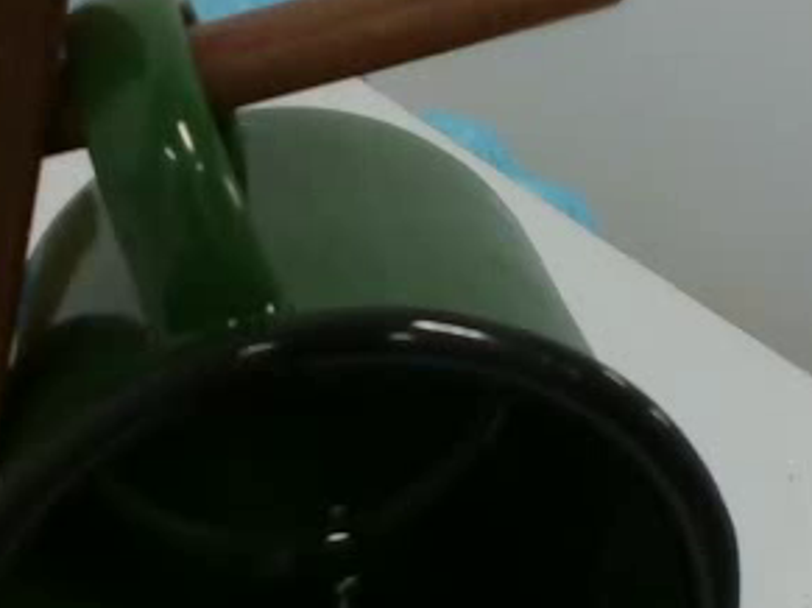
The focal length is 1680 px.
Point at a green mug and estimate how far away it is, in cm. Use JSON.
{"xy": [369, 333], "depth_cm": 16.3}
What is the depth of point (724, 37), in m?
1.037
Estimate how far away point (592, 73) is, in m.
1.087
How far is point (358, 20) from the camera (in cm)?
18.1
